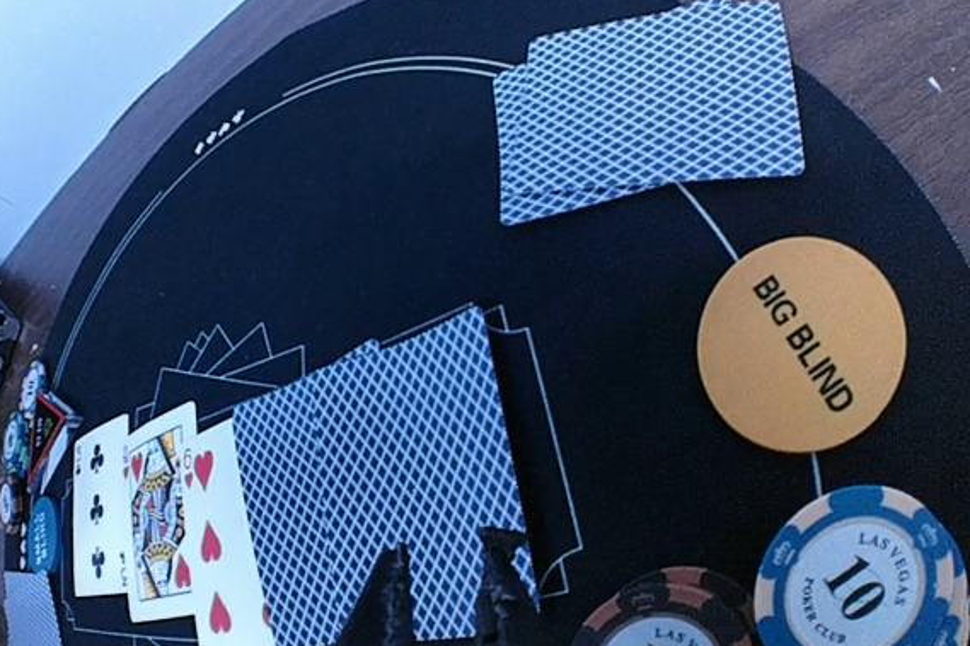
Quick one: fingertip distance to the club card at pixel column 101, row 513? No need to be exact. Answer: 22 cm
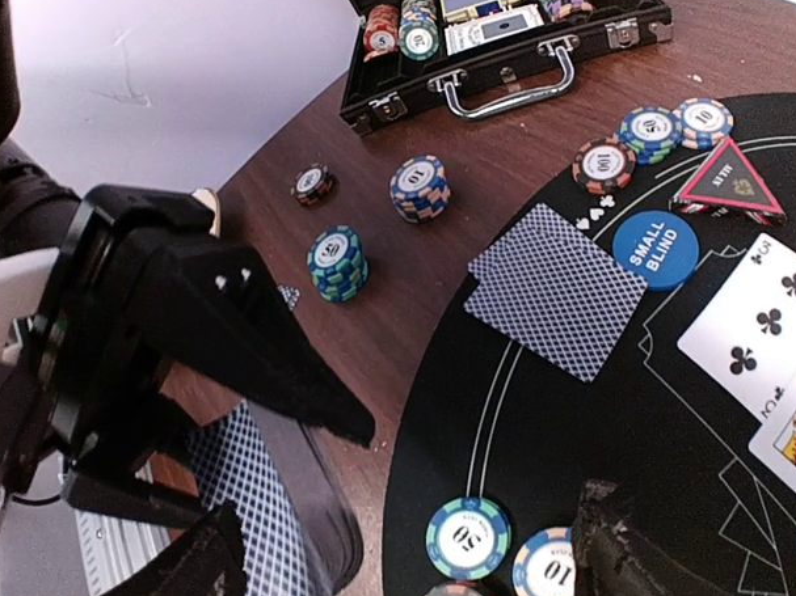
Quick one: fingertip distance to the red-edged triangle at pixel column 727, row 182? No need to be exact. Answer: 24 cm
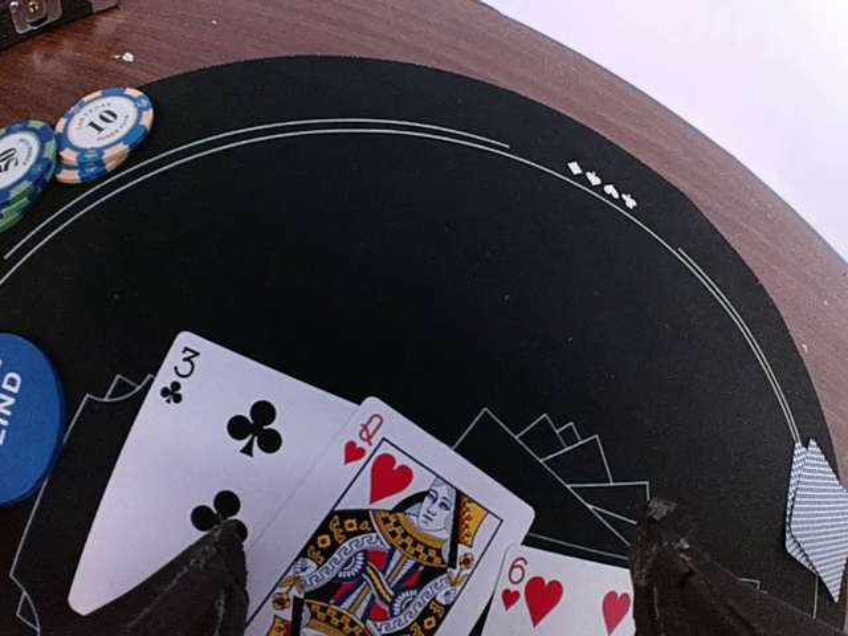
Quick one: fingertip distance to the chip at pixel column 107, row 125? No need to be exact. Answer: 17 cm
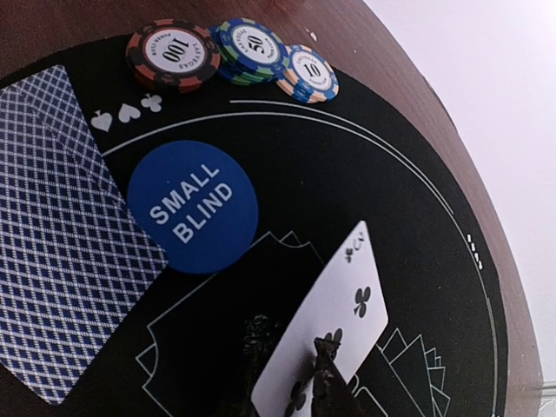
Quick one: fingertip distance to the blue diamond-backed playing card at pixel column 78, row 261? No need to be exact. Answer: 8 cm
